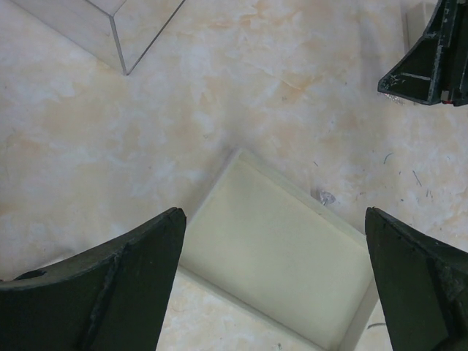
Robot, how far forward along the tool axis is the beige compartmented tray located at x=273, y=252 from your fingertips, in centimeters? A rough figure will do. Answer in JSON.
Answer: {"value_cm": 8}
